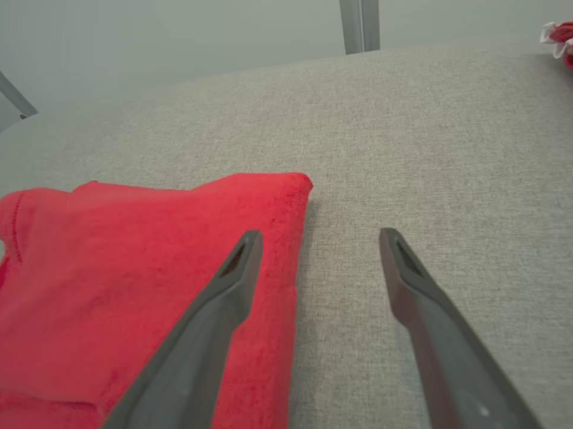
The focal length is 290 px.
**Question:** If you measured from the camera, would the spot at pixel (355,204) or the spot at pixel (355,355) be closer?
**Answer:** The spot at pixel (355,355) is nearer.

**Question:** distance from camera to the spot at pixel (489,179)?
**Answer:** 7 inches from the camera.

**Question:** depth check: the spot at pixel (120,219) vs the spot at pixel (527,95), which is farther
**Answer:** My answer is the spot at pixel (527,95).

